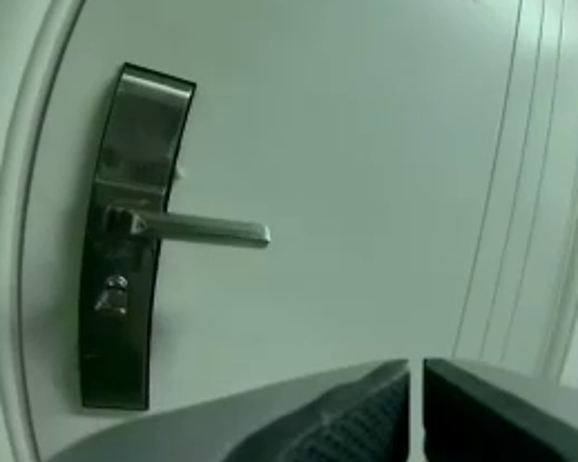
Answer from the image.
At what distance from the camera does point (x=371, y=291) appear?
It's 42.5 cm away.
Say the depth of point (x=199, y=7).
Around 30.4 cm.
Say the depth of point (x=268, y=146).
It's roughly 35.4 cm from the lens.
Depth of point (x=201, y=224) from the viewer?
It's 29.5 cm away.
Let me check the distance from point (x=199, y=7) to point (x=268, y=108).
About 12.2 cm.
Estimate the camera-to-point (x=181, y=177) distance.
33.5 cm from the camera.
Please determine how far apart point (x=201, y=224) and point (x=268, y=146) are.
That's roughly 11.3 cm.
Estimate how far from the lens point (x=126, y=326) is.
Approximately 33.3 cm.
